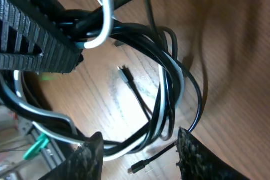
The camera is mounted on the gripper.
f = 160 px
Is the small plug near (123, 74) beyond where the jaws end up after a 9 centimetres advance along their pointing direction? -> yes
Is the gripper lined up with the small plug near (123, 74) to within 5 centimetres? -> yes
